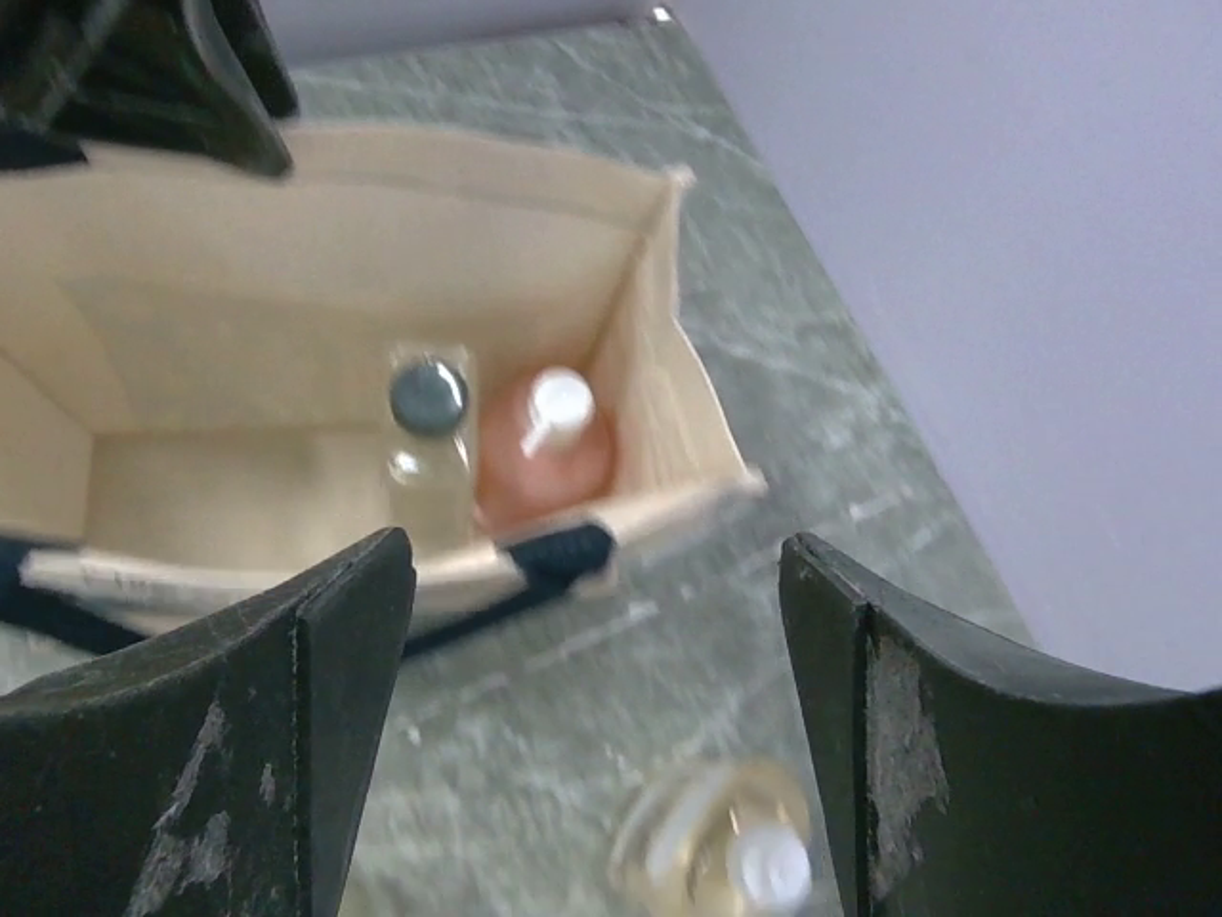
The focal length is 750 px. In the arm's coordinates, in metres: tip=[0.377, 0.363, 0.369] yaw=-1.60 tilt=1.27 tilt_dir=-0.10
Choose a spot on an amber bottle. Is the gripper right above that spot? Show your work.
Amber bottle: at (736, 870)
Spot straight below the gripper: (484, 682)
Offset right in the picture ≈ 0.099 m
Offset up in the picture ≈ -0.086 m
Picture right, in the arm's axes = (cos(yaw), sin(yaw)) = (cos(-1.60), sin(-1.60)) = (-0.029, -1.000)
Picture up, in the arm's axes = (-sin(yaw), cos(yaw)) = (1.000, -0.029)
Move = offset right · picture right + offset up · picture up = 0.099 · (-0.029, -1.000) + (-0.086) · (1.000, -0.029) = (-0.089, -0.097) m
Goal = tip + move = (0.377, 0.363) + (-0.089, -0.097) = (0.288, 0.266) m
Distance to move = √((-0.089)² + (-0.097)²) = 0.132 m
Lined up (within 0.02 m)? 0.132 ≥ 0.02, so no
